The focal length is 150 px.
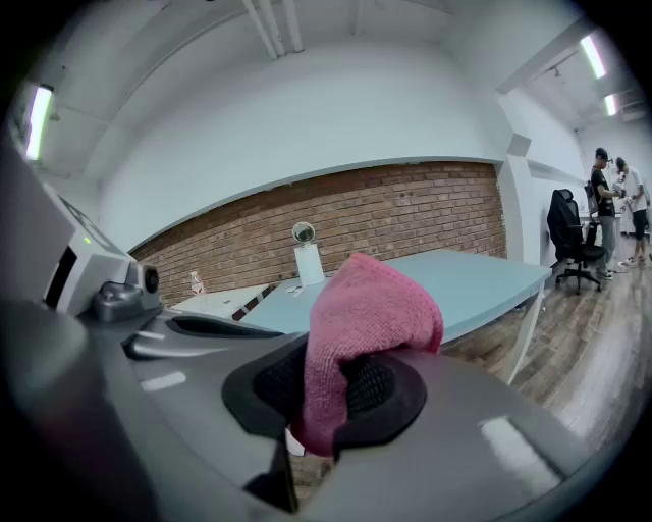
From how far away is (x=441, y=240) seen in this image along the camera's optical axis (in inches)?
40.33

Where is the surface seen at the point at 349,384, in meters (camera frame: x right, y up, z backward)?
(0.012, -0.078, -0.077)

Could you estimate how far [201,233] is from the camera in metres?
1.08

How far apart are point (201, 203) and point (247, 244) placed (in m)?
0.48

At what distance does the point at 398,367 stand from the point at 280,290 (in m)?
0.86

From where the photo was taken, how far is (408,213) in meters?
1.01

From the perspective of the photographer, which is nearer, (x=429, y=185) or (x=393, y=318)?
(x=393, y=318)

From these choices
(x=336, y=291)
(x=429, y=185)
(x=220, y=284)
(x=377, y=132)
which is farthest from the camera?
(x=220, y=284)

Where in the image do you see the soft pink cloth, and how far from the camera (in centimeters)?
(362, 316), 8.0 centimeters

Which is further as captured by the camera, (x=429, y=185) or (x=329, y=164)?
(x=429, y=185)

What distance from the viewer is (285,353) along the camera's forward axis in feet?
0.24

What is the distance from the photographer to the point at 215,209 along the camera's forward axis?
1053mm

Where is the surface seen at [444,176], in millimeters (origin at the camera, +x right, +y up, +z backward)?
(905, 628, -964)

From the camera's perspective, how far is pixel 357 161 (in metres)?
0.86

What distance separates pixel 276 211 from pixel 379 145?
833mm

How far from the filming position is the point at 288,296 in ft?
2.34

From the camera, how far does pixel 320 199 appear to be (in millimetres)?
1025

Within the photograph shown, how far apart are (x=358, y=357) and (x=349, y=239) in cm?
100.2
